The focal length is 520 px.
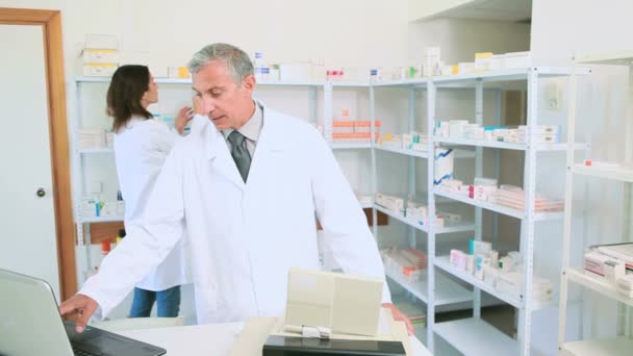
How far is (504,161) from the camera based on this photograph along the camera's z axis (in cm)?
418

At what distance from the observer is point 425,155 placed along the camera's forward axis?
9.78 feet

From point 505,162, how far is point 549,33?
1782mm

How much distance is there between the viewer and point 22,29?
3.12m

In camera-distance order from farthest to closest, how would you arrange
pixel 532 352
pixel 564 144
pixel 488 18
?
1. pixel 488 18
2. pixel 532 352
3. pixel 564 144

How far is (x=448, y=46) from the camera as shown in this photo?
3840 millimetres

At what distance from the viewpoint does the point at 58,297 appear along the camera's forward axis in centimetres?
336

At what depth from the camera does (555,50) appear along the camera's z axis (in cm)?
251

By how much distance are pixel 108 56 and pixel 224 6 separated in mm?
825

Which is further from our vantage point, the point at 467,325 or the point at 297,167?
the point at 467,325

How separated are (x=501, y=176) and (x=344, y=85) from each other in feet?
5.14

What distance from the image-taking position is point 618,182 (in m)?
2.22

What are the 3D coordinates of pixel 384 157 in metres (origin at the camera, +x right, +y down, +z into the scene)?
(0.51, -0.15, 3.89)

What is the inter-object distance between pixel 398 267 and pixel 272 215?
1.96 meters

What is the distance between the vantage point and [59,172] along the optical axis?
325 centimetres

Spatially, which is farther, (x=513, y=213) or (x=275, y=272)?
(x=513, y=213)

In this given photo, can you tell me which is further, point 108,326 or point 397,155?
point 397,155

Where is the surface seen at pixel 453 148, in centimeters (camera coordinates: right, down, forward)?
(82, -18, 314)

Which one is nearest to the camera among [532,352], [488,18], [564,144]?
[564,144]

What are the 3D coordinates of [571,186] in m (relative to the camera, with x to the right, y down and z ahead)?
(0.99, 0.03, 2.03)

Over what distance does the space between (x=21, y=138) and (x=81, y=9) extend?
0.88 metres

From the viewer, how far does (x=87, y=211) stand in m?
3.14

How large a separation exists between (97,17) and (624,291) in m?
3.12
